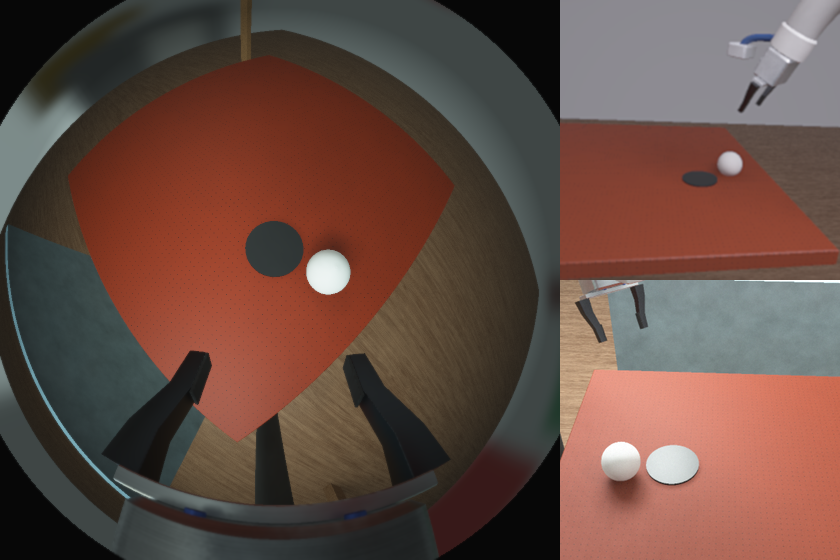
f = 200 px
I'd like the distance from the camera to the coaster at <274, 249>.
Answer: 11.6 inches
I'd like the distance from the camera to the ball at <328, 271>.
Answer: 9.4 inches
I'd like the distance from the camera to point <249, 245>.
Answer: 11.5 inches
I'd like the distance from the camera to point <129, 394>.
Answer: 14.1 inches
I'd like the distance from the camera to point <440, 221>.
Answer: 55.2 inches
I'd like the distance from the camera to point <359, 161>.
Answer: 13.3 inches
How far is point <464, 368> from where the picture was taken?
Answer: 48.9 inches
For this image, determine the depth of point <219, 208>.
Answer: 11.8 inches
